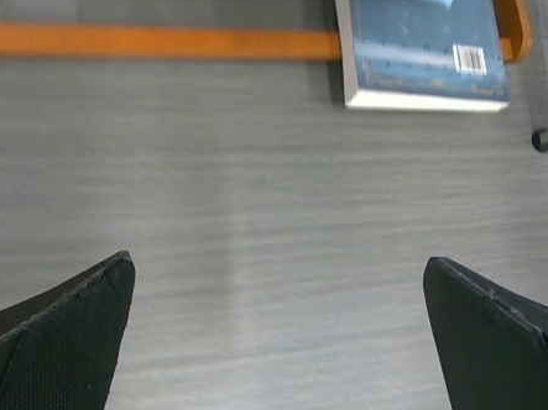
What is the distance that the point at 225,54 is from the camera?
1.228 feet

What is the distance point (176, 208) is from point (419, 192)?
0.674 feet

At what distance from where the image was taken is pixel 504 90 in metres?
0.406

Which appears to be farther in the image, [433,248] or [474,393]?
[433,248]

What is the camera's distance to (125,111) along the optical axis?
366 millimetres

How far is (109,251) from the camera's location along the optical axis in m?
0.345

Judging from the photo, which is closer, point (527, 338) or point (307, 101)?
point (527, 338)

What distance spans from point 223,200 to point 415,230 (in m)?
0.164

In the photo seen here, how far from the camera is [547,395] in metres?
0.081

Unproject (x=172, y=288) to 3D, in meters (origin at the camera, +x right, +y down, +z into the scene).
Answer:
(-0.072, 0.060, 0.350)

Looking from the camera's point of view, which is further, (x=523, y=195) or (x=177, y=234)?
(x=523, y=195)

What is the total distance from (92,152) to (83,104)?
0.122ft

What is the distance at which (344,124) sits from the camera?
0.409 meters

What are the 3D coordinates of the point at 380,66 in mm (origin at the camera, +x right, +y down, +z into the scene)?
(83, -109, 376)

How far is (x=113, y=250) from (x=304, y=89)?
0.652 feet

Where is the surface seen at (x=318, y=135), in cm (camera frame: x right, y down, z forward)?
(3.7, -5.8, 40.1)

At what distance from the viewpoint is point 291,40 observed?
388 mm

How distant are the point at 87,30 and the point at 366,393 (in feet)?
1.114

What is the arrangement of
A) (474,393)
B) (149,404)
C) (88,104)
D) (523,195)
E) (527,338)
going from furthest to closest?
(523,195), (88,104), (149,404), (474,393), (527,338)

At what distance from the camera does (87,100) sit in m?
0.361

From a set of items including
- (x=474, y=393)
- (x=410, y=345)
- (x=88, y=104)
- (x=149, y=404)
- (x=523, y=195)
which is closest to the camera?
(x=474, y=393)

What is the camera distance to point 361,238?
0.394 meters

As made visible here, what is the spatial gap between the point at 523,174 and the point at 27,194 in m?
0.419
